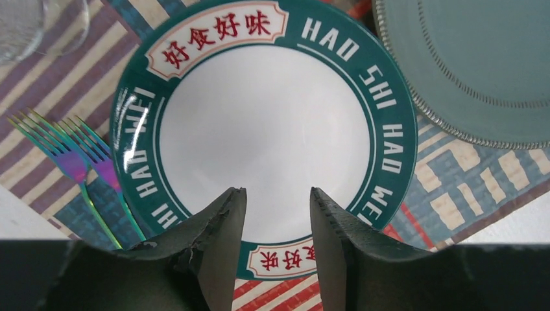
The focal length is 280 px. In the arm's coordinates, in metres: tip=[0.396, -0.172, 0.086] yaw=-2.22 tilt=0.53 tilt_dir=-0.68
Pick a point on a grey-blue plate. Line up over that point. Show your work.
Grey-blue plate: at (468, 45)
Spot straight below the gripper: (276, 157)
Gap right in the image: about 0.121 m
Gap up in the image: about 0.075 m
Image right, in the arm's axes = (cos(yaw), sin(yaw)) = (cos(-2.22), sin(-2.22)) = (-0.605, -0.797)
Image up, in the arm's axes = (-sin(yaw), cos(yaw)) = (0.797, -0.605)
Move = gap right * image right + gap up * image up = 0.121 * (-0.605, -0.797) + 0.075 * (0.797, -0.605) = (-0.013, -0.142) m
Goal = tip + move = (0.396, -0.172) + (-0.013, -0.142) = (0.383, -0.314) m
Distance to move = sqrt((-0.013)^2 + (-0.142)^2) = 0.143 m
Lined up before moving (within 0.02 m)? 0.143 >= 0.02, so no
